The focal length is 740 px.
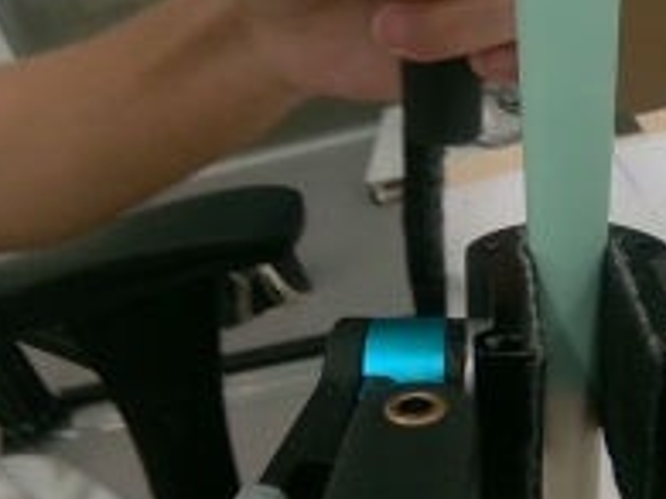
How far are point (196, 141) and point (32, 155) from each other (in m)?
0.08

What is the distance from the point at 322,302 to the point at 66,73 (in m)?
1.45

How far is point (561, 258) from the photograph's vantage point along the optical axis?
9.3cm

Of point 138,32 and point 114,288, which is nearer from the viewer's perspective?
point 138,32

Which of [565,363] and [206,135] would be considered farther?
[206,135]

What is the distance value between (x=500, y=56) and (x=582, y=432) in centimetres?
15.7

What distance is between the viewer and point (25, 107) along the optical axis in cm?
37.0

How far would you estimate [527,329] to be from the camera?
0.08 m

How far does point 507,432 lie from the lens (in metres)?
0.08

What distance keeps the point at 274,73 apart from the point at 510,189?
0.759 feet

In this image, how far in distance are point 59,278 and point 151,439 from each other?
0.14 meters

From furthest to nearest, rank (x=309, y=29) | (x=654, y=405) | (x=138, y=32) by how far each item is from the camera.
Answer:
(x=138, y=32) → (x=309, y=29) → (x=654, y=405)

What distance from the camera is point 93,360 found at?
1.652 feet

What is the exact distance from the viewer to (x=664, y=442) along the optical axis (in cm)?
7.2

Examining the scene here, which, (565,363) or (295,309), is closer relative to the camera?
(565,363)

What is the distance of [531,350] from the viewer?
0.251 feet

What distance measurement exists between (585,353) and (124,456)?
154.2cm

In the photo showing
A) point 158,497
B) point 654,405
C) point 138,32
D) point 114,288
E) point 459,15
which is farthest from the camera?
point 158,497

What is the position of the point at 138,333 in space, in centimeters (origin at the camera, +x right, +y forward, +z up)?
(-11.6, 48.7, -5.2)

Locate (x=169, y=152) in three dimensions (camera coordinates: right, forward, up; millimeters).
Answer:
(-70, 352, 43)

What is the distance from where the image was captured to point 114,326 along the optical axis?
48.4 centimetres

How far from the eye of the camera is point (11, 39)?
8.634 feet

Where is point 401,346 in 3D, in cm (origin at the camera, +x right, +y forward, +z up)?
(0.8, 8.9, -1.2)
